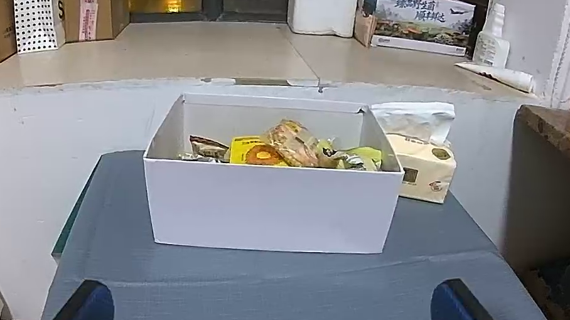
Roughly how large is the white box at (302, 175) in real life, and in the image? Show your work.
Physical size ≈ 27.9 cm
Edge pixels: (144, 166), (401, 181)
Size in the image = √((401 - 144)² + (181 - 166)²) = 257 px
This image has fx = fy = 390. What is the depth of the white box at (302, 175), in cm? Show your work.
Depth = focal length × physical size / size in the image = 390 × 27.9 / 257 = 42.3 cm
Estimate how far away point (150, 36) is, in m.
0.853
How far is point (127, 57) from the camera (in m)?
0.698
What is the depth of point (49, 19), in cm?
72.0
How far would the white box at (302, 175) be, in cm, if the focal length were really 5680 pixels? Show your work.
Depth = focal length × physical size / size in the image = 5680 × 27.9 / 257 = 616.6 cm
